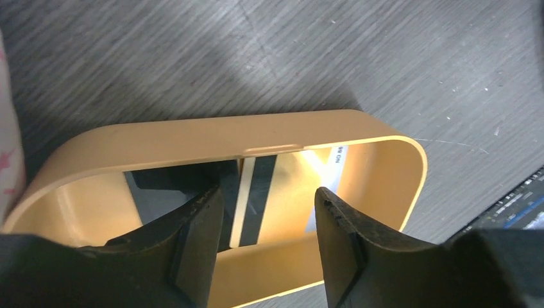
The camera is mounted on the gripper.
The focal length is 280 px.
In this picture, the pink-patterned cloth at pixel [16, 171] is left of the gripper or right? left
